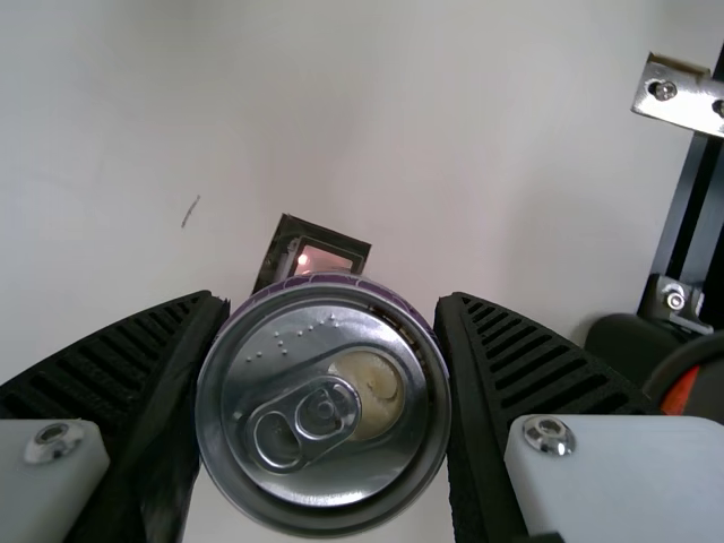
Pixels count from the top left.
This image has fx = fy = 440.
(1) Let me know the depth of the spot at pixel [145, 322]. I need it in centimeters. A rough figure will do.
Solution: 10 cm.
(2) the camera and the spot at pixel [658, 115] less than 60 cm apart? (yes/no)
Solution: yes
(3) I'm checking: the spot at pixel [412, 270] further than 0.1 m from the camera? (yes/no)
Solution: yes
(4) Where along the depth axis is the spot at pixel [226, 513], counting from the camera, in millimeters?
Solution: Somewhere near 266 mm.
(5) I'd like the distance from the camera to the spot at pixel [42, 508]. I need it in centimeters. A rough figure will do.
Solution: The depth is 6 cm.
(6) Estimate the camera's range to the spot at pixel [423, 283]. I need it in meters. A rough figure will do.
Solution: I'd say 0.27 m.
